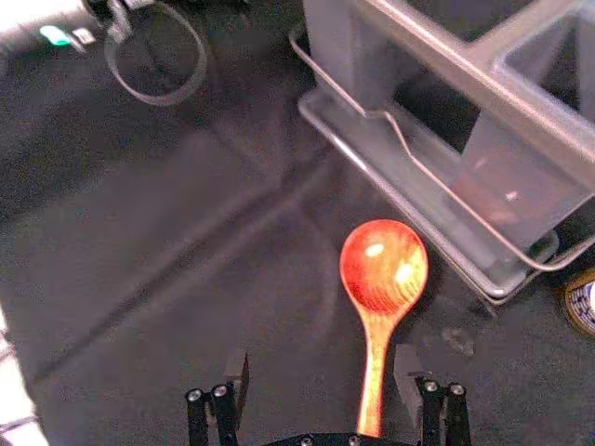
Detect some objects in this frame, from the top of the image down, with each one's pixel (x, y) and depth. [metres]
- gray utensil holder: [526, 163], 0.167 m
- wooden spoon: [384, 267], 0.270 m

